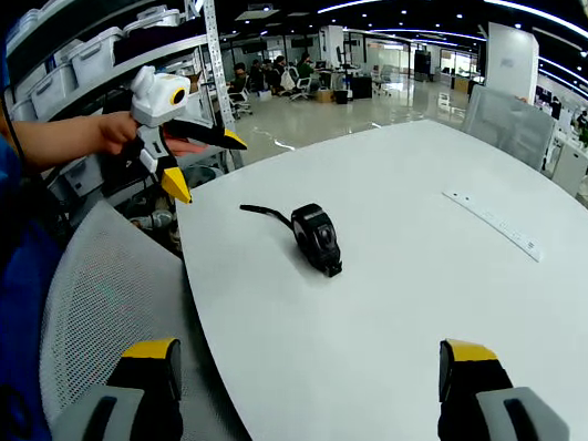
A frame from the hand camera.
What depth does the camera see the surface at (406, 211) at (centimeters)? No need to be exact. It's about 44 centimeters away.
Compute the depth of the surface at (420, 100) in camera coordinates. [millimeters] Around 4038 millimeters.
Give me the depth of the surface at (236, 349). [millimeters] That's 273 millimeters.
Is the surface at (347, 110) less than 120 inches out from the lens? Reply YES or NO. NO
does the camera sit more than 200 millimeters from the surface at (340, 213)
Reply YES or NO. YES
